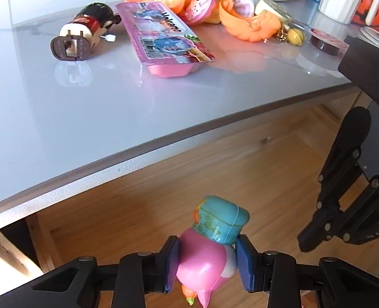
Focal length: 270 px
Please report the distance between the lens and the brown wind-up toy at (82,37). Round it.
16 cm from the camera.
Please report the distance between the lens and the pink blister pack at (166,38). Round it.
16 cm from the camera.
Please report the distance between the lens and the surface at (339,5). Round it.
42 cm from the camera.
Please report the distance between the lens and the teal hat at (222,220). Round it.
13 cm from the camera.
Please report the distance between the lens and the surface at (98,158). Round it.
13 cm from the camera.
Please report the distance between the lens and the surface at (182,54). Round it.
15 cm from the camera.
